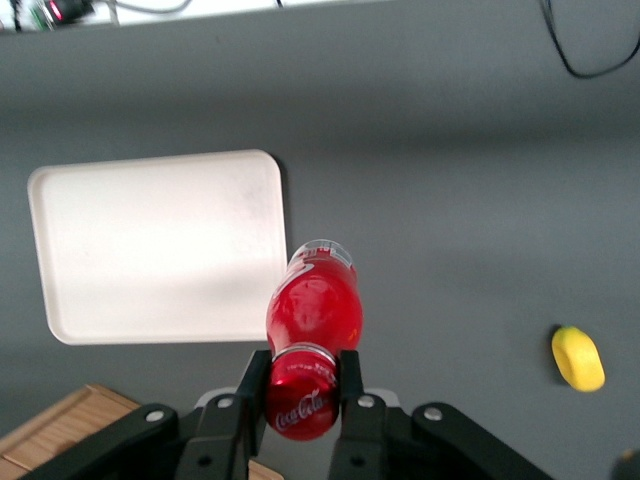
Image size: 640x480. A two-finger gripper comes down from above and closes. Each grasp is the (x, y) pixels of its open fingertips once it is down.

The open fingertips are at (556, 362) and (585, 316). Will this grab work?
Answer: No

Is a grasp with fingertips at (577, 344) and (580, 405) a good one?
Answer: No

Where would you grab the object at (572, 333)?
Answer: [[547, 371], [603, 356]]

